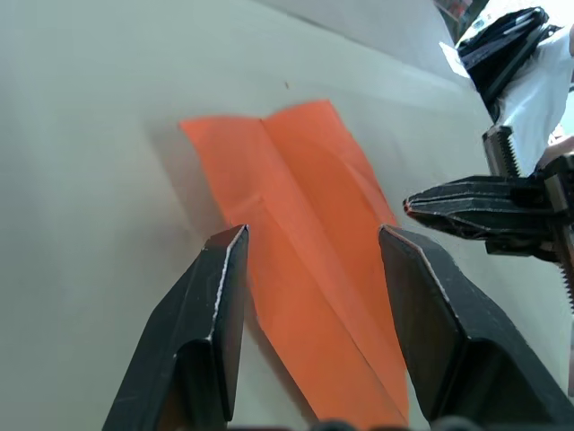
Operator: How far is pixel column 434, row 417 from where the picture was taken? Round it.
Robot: About 7cm
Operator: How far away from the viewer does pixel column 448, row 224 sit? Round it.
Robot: About 17cm
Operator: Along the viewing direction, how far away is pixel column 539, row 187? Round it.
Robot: About 18cm
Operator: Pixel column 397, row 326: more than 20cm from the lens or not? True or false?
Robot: False
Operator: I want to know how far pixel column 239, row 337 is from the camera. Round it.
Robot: About 8cm
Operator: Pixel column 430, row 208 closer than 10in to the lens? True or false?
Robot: True
